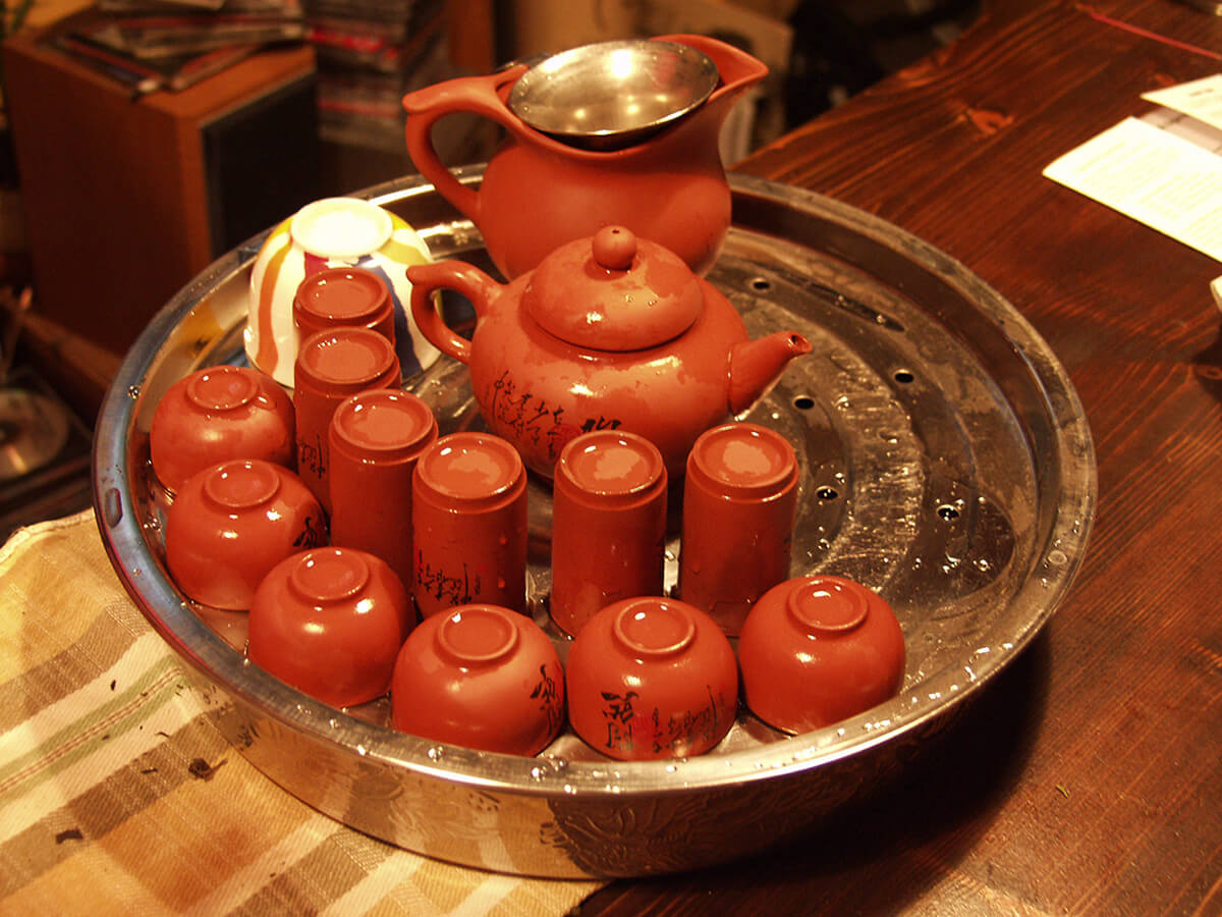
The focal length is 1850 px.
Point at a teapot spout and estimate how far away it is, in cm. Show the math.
Position in the image: (760, 366)
Edge pixels: (729, 396), (795, 331)
Size in the image = √((795 - 729)² + (396 - 331)²) = 93 px
Actual size ≈ 2.9 cm
Depth = focal length × actual size / size in the image = 1850 × 2.9 / 93 = 57.7 cm
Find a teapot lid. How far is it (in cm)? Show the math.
Position in the image: (613, 292)
Edge pixels: (525, 289), (703, 295)
Size in the image = √((703 - 525)² + (295 - 289)²) = 178 px
Actual size ≈ 5.5 cm
Depth = focal length × actual size / size in the image = 1850 × 5.5 / 178 = 57.2 cm
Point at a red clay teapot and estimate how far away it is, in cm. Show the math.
Position in the image: (601, 347)
Edge pixels: (418, 325), (807, 351)
Size in the image = √((807 - 418)² + (351 - 325)²) = 390 px
Actual size ≈ 12.2 cm
Depth = focal length × actual size / size in the image = 1850 × 12.2 / 390 = 57.9 cm
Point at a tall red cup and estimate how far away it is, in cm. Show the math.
Position in the image: (737, 521)
Edge pixels: (722, 629), (750, 423)
Size in the image = √((750 - 722)² + (629 - 423)²) = 208 px
Actual size ≈ 6.2 cm
Depth = focal length × actual size / size in the image = 1850 × 6.2 / 208 = 55.1 cm
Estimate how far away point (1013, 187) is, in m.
0.840
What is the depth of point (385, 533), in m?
0.566
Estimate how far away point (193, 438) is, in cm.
59.4
